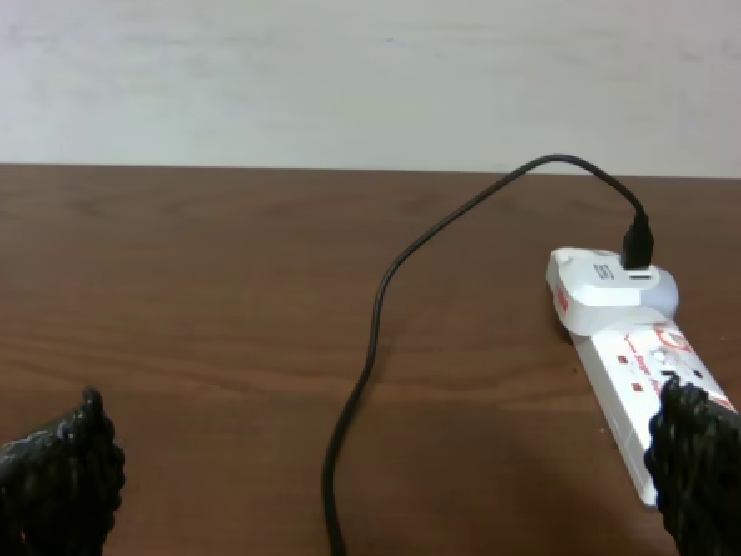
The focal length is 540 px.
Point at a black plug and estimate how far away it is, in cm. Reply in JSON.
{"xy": [636, 253], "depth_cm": 33.4}
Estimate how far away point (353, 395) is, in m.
0.321
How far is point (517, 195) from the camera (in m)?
0.558
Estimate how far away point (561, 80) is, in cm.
55.9
